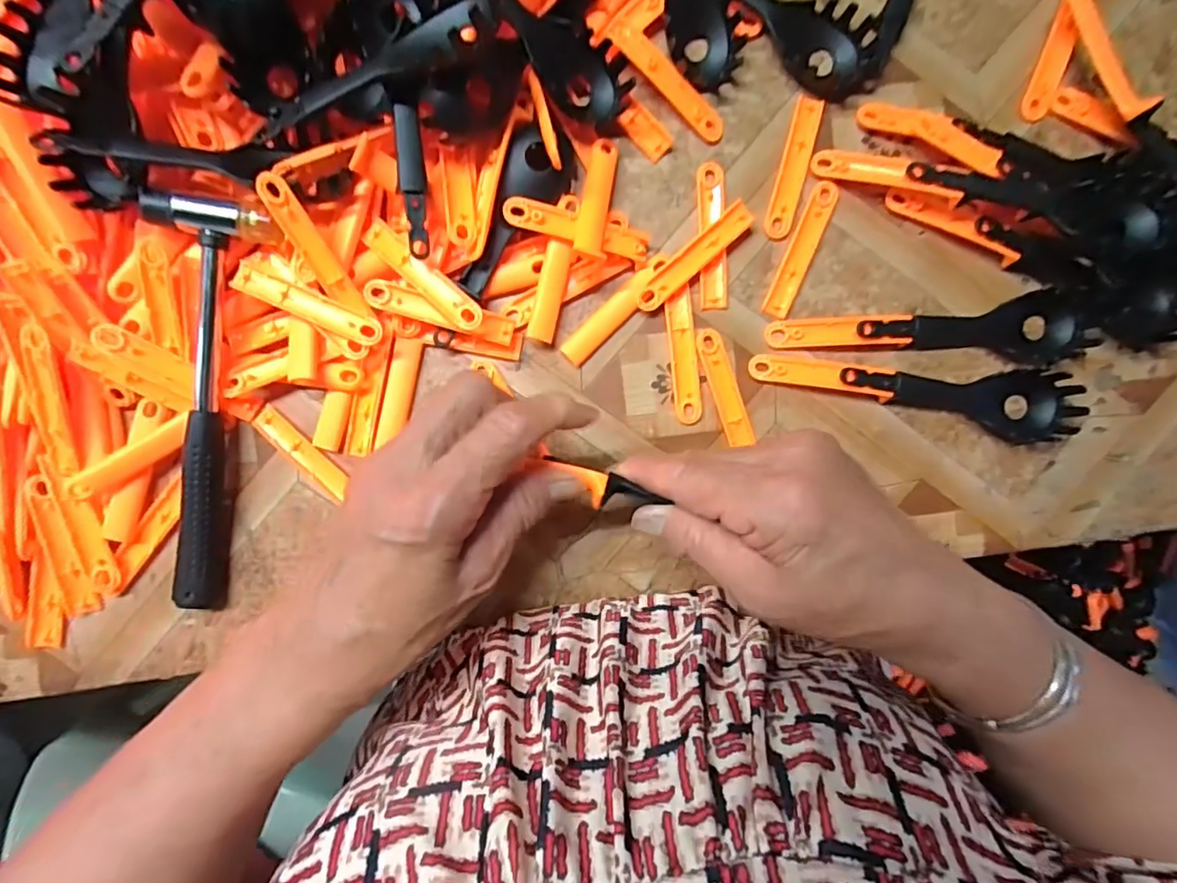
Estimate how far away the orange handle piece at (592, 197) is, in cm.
28.4
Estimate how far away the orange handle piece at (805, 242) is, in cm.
30.0
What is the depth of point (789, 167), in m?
0.297
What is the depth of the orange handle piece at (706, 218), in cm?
29.7
